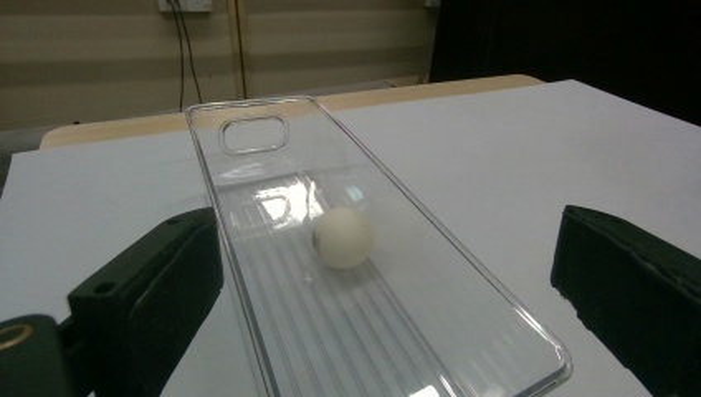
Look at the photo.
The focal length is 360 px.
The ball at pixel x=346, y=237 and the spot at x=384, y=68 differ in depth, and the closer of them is the ball at pixel x=346, y=237.
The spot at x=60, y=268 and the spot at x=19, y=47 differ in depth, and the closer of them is the spot at x=60, y=268.
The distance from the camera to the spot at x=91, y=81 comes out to 1.28 m.
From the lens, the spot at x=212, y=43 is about 1.40 m away.
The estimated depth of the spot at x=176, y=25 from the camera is 1.30 m.
